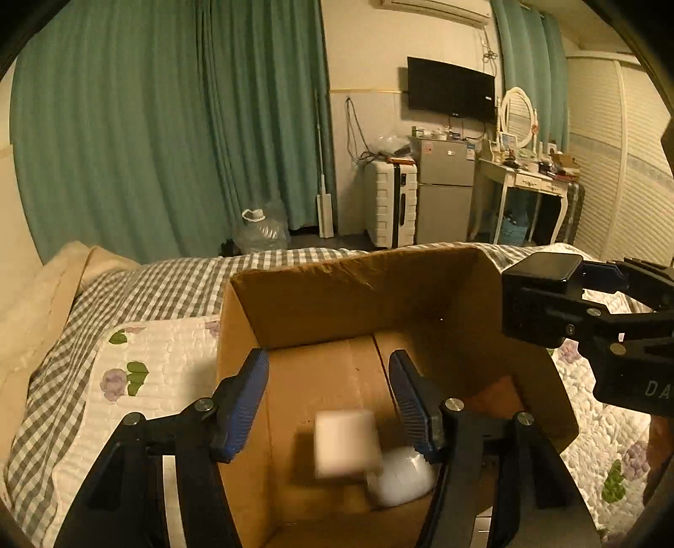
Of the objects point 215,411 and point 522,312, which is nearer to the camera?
point 215,411

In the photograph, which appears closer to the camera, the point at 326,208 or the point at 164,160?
the point at 164,160

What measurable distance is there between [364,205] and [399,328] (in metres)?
1.829

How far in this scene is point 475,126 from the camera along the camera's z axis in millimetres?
1483

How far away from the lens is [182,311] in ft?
0.999

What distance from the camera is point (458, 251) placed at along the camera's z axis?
20.6cm

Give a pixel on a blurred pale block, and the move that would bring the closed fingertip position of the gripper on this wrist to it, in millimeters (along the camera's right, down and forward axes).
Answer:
(343, 443), offset (11, 77, 33)

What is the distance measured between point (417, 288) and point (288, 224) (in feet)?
6.432

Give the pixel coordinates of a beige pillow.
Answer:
(38, 294)

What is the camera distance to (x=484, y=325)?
0.688 feet

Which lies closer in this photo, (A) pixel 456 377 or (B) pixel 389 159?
(A) pixel 456 377

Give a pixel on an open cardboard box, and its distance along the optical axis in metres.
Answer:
(349, 291), 0.214 metres

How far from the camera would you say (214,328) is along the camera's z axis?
0.924ft

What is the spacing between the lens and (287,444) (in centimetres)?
19.2

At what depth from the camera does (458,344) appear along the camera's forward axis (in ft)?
0.822

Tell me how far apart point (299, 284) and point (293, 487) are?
0.167 metres

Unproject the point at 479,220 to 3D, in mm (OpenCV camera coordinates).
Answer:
(1234, -558, 1803)

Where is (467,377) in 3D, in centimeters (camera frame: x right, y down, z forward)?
(14.4, 9.1, 22.8)

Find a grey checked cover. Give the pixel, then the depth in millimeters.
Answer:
(168,282), 362 millimeters

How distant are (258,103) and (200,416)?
2.093m

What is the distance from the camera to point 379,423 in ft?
0.674
